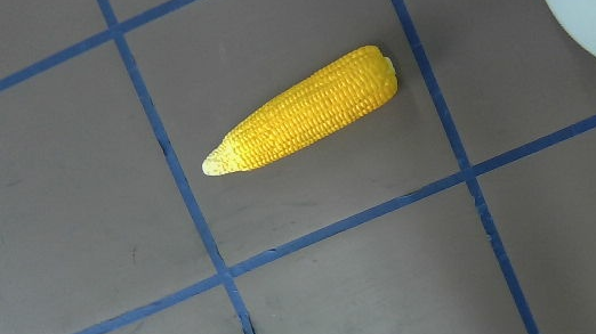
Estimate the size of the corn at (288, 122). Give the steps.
Real span ≈ 18.7 cm
Endpoints: (203, 171), (392, 64)
Span in pixels = √((392 − 203)² + (171 − 64)²) = 217 px
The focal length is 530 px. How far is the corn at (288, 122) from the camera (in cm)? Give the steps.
Distance from the camera = focal length × real span ÷ span in pixels = 530 × 18.7 ÷ 217 = 45.7 cm
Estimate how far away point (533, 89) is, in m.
0.459
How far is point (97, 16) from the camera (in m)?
0.470
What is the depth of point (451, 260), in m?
0.476
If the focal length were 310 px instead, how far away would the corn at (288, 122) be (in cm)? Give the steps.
Distance from the camera = focal length × real span ÷ span in pixels = 310 × 18.7 ÷ 217 = 26.7 cm
